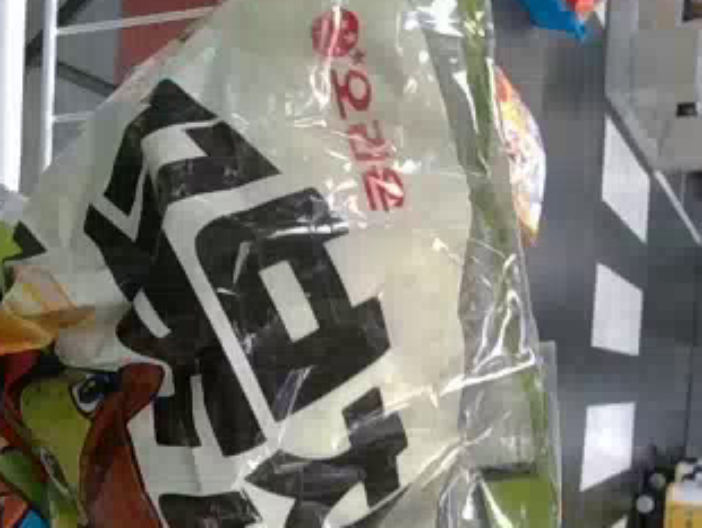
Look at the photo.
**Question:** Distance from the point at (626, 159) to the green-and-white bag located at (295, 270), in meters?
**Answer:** 6.294 meters

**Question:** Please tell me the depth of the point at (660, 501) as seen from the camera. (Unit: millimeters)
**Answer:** 7057 millimeters

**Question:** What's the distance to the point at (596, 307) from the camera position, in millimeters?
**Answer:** 5611 millimeters

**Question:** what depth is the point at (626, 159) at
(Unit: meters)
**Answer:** 6.126 meters

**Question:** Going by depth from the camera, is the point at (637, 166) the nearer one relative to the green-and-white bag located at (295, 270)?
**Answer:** no

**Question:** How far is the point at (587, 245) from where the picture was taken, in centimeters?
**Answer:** 537.4 centimeters

